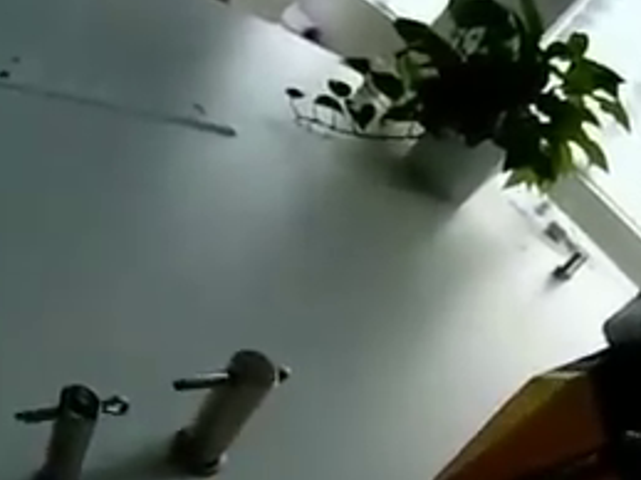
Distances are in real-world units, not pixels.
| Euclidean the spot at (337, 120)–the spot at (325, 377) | 562 millimeters |
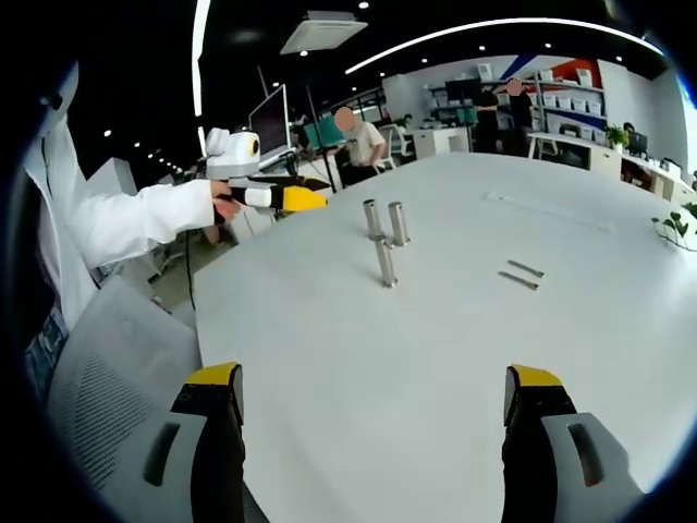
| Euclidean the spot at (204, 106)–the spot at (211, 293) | 4846 millimeters |
